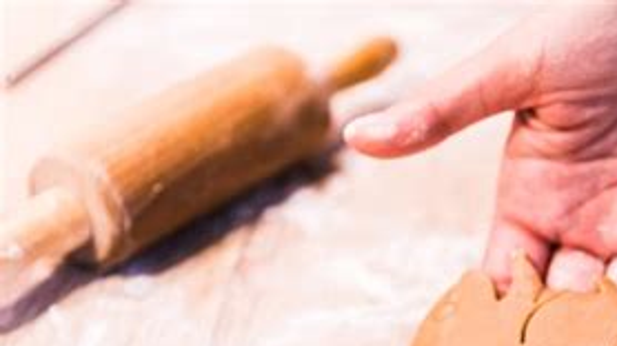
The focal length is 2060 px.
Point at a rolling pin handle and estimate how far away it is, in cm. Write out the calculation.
Position in the image: (360, 65)
Edge pixels: (322, 85), (396, 45)
Size in the image = sqrt((396 - 322)**2 + (85 - 45)**2) = 84 px
Real size ~ 3.6 cm
Distance = focal length * real size / size in the image = 2060 * 3.6 / 84 = 88.3 cm
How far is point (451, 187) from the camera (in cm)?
87.4
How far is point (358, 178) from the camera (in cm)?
87.5
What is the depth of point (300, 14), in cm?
102.0
